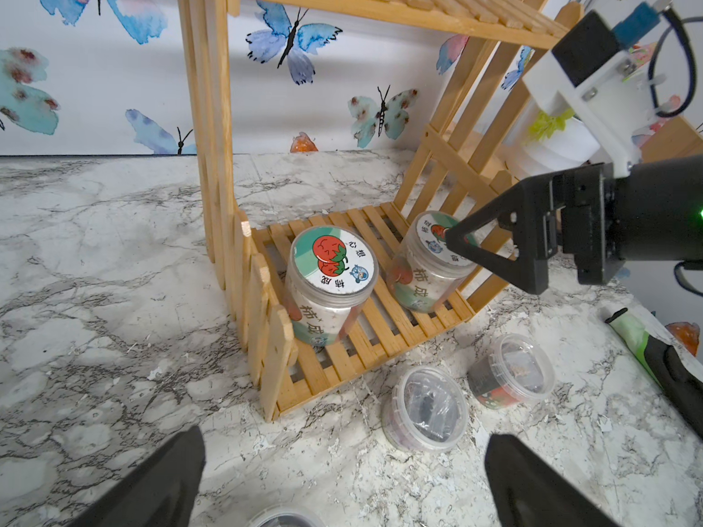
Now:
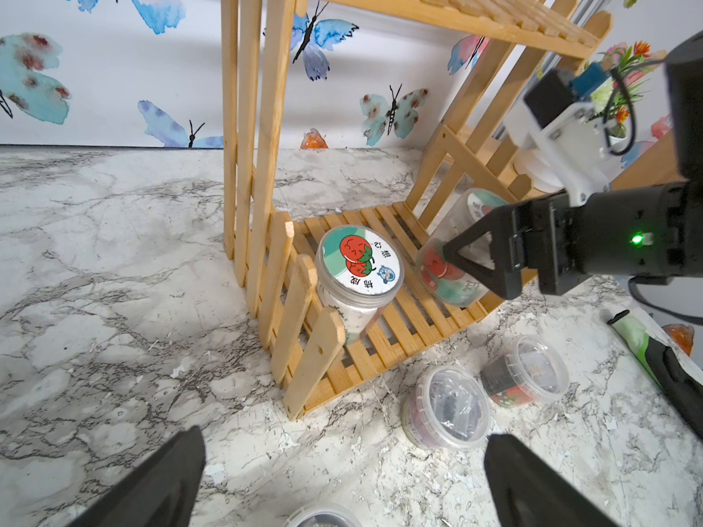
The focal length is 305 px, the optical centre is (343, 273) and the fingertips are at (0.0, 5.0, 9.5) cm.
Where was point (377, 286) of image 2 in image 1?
[349, 286]
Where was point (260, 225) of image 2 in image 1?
[227, 226]
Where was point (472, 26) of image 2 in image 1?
[424, 20]
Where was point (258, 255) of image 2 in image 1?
[227, 256]
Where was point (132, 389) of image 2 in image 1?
[108, 391]
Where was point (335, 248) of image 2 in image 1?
[307, 248]
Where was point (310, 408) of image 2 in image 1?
[285, 410]
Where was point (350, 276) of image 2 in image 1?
[321, 276]
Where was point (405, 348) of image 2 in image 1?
[387, 348]
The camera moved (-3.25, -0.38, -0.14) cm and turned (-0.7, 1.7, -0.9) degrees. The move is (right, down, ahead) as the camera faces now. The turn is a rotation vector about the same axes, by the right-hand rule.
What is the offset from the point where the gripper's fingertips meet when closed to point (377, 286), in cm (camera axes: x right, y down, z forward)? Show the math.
Match in image 1: (349, 286)
Lens distortion: small
Corrected for the turn = (349, 286) rotated by (0.7, -1.7, 0.9) degrees = (340, 282)
Disparity in x = 340 - 377 = -37 px
Pixels from centre = 340 - 343 = -3 px
Depth = (focal length * move right - pixels from centre * move ahead) / disparity = (305 * (-3.25) - (-3) * (-0.14)) / (-37) = (-991.25 - 0.42) / (-37) = -991.67 / (-37) = 26.8 cm
Right of the camera = (x - centre x) * depth / focal length = (377 - 343) * 26.8 / 305 = 3.0 cm
Down from the camera = (y - centre y) * depth / focal length = (286 - 273) * 26.8 / 305 = 1.1 cm
Offset = (right, down, depth) - fingertips = (3.0, 1.1, 26.8) - (0.0, 5.0, 9.5) = (3.0, -3.9, 17.3) cm
Between the fingers? no
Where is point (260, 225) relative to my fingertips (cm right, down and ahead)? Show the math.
Match in image 1: (227, 226)
Lens distortion: small
Corrected for the turn = (227, 226) rotated by (0.7, -1.7, 0.9) degrees = (217, 220)
Disparity in x = 217 - 260 = -43 px
Pixels from centre = 217 - 343 = -126 px
Depth = (focal length * move right - pixels from centre * move ahead) / disparity = (305 * (-3.25) - (-126) * (-0.14)) / (-43) = (-991.25 - 17.64) / (-43) = -1008.89 / (-43) = 23.5 cm
Right of the camera ≈ -6.4 cm
Down from the camera ≈ -3.5 cm
Offset = (right, down, depth) - fingertips = (-6.4, -3.5, 23.5) - (0.0, 5.0, 9.5) = (-6.4, -8.5, 14.0) cm
Between the fingers? no
